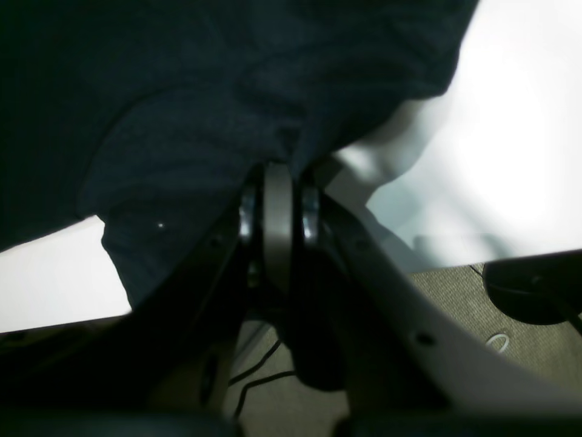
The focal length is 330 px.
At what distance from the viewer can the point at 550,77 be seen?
0.443 feet

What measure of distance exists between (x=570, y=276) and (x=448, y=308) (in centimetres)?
27.8

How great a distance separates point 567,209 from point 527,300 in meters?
0.83

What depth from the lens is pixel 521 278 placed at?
0.81 m

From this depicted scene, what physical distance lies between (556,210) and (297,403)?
3.844ft

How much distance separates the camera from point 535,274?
2.605ft

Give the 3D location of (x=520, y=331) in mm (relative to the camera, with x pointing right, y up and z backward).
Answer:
(584, -286, -848)

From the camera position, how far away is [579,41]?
0.424 ft

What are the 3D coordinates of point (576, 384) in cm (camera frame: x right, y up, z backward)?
(71.8, -41.7, -83.1)

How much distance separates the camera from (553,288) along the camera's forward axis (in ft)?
2.58

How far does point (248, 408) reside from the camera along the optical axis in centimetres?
120.9

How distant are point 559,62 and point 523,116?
0.02 m

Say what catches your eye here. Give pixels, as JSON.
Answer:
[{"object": "black cloth", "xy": [111, 91]}]

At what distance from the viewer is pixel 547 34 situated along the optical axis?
13.1 centimetres

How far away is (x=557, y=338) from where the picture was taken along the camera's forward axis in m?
0.82
